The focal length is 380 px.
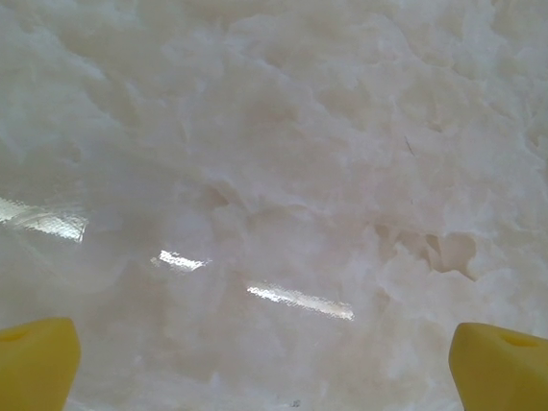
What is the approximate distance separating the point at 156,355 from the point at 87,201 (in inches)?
2.99

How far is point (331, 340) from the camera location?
7.93 inches

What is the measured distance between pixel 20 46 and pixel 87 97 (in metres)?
0.033

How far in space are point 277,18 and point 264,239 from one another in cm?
11.9

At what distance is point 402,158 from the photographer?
0.226 meters

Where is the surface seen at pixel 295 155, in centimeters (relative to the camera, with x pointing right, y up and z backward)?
(1.1, 2.7, -20.1)

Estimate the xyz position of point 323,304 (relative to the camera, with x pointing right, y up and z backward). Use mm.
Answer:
(26, -52, -201)

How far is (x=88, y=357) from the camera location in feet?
0.523

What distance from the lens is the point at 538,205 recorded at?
0.871ft

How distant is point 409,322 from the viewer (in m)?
0.220

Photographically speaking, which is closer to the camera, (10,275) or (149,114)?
(10,275)

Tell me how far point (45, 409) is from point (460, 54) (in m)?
0.279

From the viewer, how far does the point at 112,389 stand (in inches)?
6.37

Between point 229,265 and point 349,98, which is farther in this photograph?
point 349,98

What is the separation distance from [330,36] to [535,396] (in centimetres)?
19.5

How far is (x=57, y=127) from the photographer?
161 millimetres

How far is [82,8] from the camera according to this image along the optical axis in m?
0.167

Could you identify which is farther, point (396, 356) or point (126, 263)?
point (396, 356)

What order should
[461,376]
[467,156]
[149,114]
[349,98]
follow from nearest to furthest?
[461,376] → [149,114] → [349,98] → [467,156]

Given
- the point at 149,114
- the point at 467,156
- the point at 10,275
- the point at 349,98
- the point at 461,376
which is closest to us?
the point at 461,376

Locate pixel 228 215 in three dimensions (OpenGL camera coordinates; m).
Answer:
(-0.022, -0.005, -0.186)

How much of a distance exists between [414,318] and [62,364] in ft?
0.625

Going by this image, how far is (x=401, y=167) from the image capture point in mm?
225
